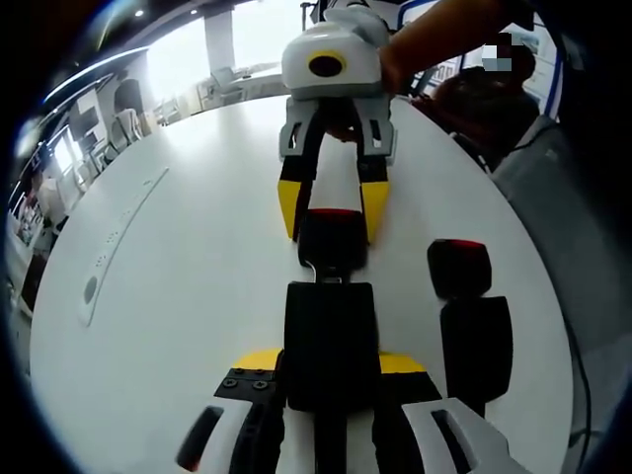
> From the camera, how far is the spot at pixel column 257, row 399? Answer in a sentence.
Relative to the camera, the spot at pixel column 257, row 399 sits at a depth of 61 mm.
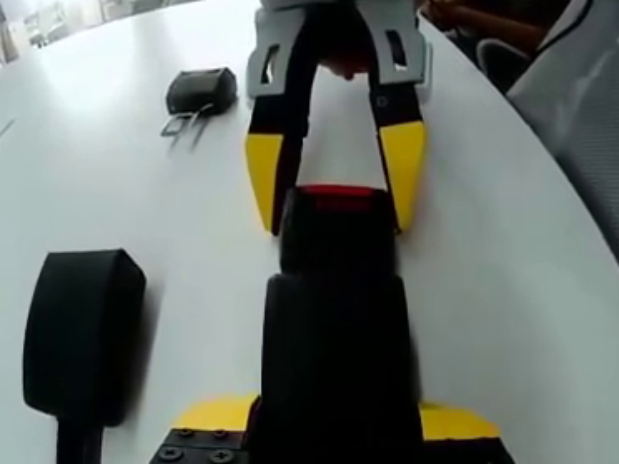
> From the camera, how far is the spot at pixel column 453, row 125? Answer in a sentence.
Relative to the camera, the spot at pixel column 453, row 125 sits at a depth of 238 mm.
